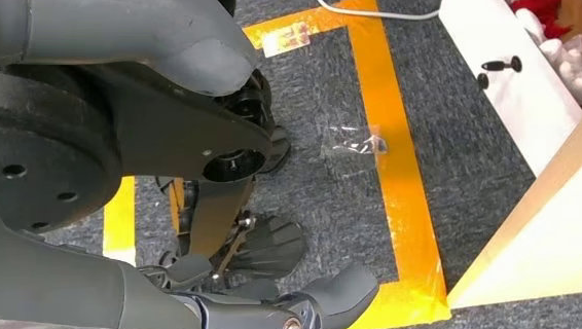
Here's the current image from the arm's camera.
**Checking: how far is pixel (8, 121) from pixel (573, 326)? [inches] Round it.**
27 inches.

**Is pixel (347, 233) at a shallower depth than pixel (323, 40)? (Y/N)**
Y.

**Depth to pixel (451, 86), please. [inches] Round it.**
31 inches.

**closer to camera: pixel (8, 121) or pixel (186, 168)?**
Pixel (8, 121).

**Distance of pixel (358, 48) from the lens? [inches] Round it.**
34 inches.

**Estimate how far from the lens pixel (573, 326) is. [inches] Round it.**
24 inches.

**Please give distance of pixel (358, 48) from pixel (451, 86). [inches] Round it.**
7 inches.

